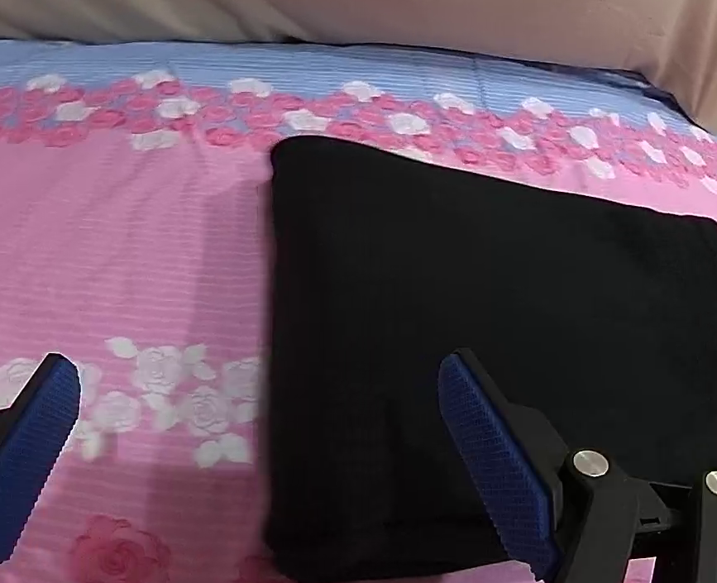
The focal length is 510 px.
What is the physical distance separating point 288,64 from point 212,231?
0.841ft

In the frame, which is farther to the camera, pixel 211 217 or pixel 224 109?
pixel 224 109

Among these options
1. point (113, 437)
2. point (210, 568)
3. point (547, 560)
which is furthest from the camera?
point (113, 437)

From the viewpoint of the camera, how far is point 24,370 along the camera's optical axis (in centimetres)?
18.8

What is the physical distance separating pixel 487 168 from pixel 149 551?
0.34m

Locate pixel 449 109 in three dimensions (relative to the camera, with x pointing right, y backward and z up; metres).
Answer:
(0.089, -0.446, 0.164)

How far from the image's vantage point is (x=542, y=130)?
447mm

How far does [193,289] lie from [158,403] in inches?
2.67

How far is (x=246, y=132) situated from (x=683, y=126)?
0.55 meters

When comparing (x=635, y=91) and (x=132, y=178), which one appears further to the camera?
(x=635, y=91)

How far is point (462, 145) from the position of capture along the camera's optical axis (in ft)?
1.32

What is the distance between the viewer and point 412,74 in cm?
47.3

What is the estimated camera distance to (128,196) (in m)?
0.28

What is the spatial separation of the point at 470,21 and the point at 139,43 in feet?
1.11

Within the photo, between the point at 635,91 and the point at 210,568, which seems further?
the point at 635,91

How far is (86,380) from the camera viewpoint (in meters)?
0.19

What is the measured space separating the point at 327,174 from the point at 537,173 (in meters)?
0.22

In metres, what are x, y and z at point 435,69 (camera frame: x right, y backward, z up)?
(0.086, -0.487, 0.224)

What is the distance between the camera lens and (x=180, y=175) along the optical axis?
30.9 centimetres

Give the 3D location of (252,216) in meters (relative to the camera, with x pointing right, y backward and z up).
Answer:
(-0.062, -0.294, 0.044)

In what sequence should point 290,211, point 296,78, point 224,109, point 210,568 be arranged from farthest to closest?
point 296,78 > point 224,109 > point 290,211 > point 210,568

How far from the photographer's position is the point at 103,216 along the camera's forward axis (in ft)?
0.88

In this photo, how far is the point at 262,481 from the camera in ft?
0.61
